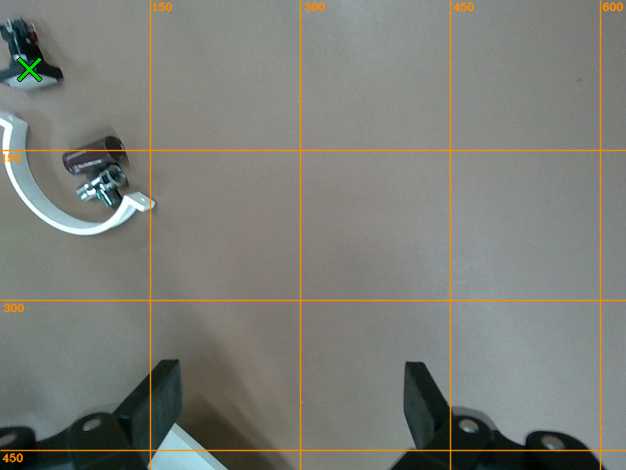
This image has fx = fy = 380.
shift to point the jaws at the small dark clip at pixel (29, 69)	0.286 m left; 0.217 m up
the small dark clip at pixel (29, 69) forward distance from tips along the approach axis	0.244 m
